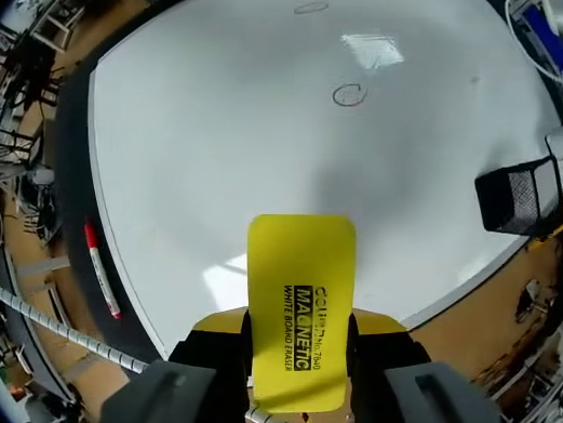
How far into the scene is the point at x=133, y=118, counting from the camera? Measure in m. I'd estimate 0.242 m.
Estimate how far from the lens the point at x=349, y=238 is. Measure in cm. I'd say 9.2 cm.
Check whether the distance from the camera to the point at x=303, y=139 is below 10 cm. No
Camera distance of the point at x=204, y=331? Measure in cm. I'd estimate 7.7 cm.
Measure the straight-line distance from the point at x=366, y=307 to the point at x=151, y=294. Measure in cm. Roughly 25.4 cm.
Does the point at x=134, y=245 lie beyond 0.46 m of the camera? No
